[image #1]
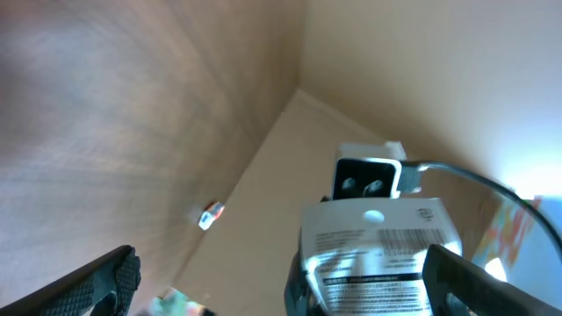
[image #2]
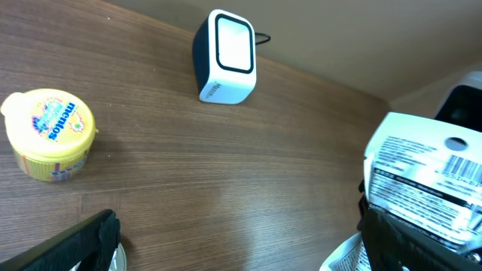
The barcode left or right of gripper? Right.
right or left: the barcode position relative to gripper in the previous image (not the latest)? Right.
